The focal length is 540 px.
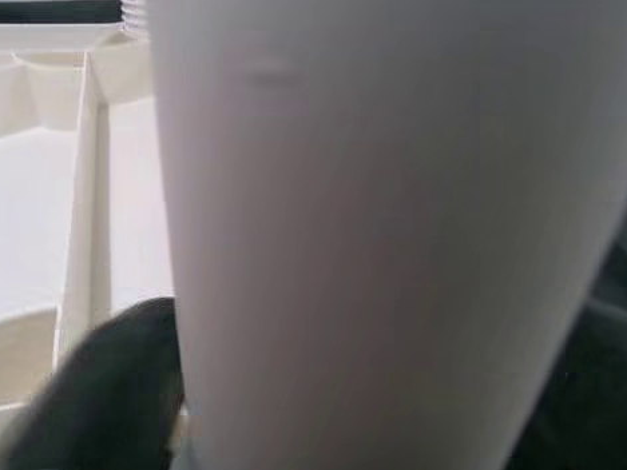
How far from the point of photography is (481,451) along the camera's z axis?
0.063 metres

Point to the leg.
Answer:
(416,241)

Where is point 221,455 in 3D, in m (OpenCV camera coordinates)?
(-0.011, 0.027, 0.065)

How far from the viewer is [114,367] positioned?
64 mm

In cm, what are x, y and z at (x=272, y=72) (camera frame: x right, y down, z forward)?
(-0.3, -1.3, 4.4)

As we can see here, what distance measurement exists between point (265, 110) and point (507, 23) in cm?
2.0

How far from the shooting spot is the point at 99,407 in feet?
0.198

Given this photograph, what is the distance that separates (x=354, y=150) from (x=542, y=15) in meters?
0.018

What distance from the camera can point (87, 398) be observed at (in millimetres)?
60

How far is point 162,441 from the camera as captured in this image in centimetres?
6.6

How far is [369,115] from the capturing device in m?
0.044

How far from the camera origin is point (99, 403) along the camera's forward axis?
0.199 ft

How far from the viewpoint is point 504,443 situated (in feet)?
0.216
